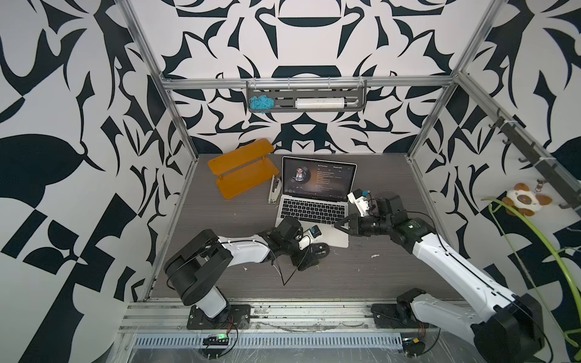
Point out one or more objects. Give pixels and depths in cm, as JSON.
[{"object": "grey stapler", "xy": [276, 183], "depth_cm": 107.6}, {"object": "teal cloth ball", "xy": [263, 103], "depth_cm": 92.2}, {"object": "plush cat toy", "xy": [523, 199], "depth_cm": 61.2}, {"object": "green hose", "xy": [498, 201], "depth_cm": 68.6}, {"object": "white paper roll", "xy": [333, 104], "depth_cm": 91.5}]
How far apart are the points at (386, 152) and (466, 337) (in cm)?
93.4
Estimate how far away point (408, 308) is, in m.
0.652
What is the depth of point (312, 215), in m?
0.983
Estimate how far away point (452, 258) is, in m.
0.488
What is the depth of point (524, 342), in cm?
40.9
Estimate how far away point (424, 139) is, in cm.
115.8
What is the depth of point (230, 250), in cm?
49.7
